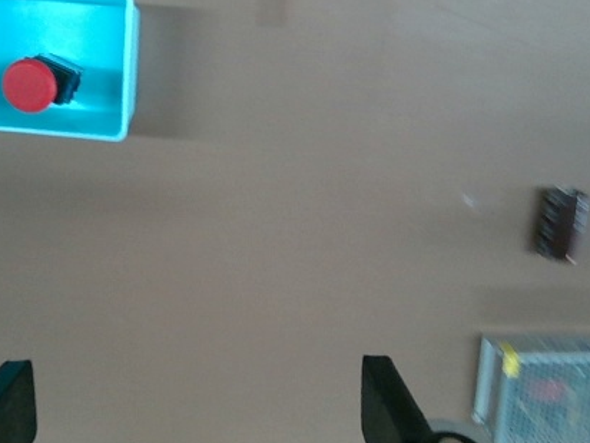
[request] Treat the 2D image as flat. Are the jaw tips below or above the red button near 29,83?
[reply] below
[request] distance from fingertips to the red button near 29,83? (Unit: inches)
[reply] 11.5 inches
